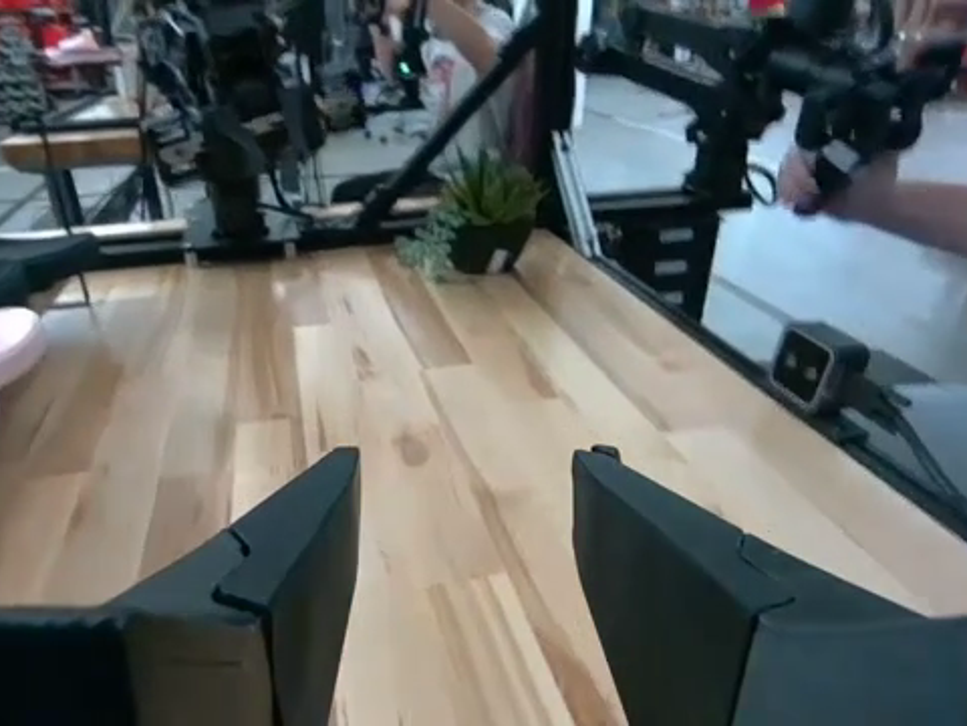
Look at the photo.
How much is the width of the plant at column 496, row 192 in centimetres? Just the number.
9.2

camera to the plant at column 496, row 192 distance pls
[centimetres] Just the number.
62.4

